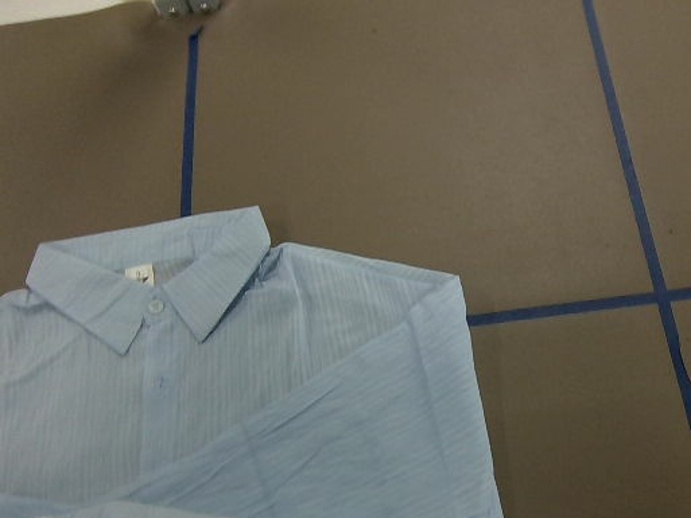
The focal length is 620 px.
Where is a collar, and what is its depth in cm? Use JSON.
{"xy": [76, 272], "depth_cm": 54.1}
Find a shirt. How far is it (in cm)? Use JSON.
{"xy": [244, 382], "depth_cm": 49.0}
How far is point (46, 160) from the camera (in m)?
0.592
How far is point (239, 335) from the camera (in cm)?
50.7
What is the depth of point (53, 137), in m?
0.601
